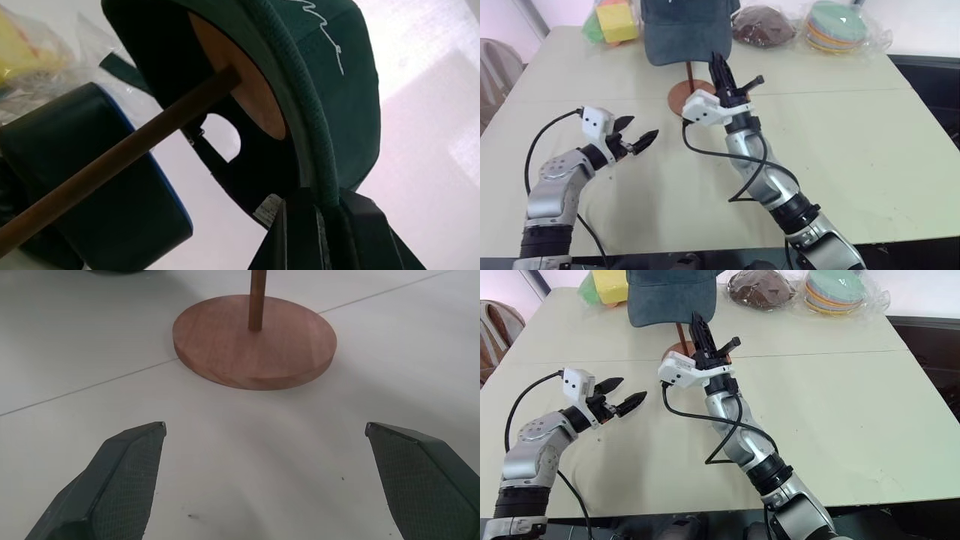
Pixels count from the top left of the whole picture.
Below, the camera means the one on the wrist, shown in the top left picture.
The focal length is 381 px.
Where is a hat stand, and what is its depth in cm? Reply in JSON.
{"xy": [102, 175], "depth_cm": 19.3}
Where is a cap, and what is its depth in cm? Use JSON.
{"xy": [274, 50], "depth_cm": 7.9}
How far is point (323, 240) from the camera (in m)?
0.07
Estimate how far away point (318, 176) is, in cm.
8.5
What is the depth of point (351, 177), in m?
0.15
